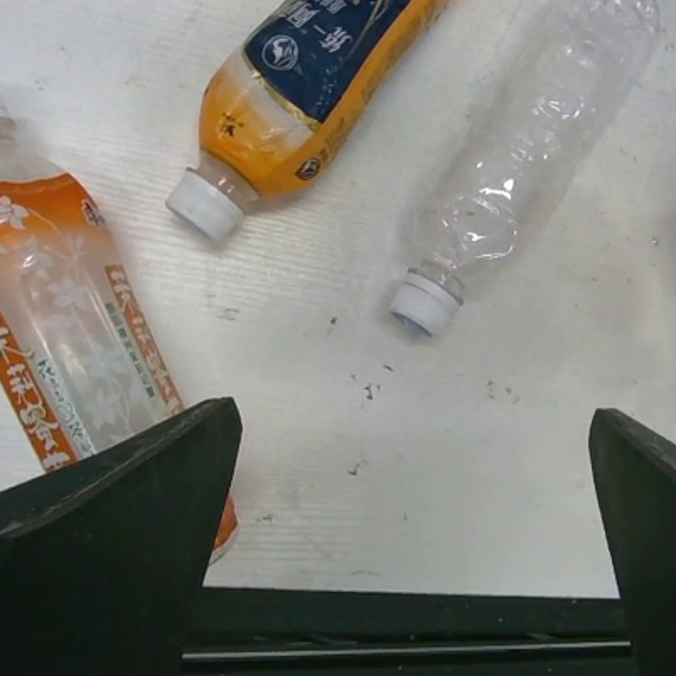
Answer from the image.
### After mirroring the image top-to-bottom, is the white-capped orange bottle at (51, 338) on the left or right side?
Left

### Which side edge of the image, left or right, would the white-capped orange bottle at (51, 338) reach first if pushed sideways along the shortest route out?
Left

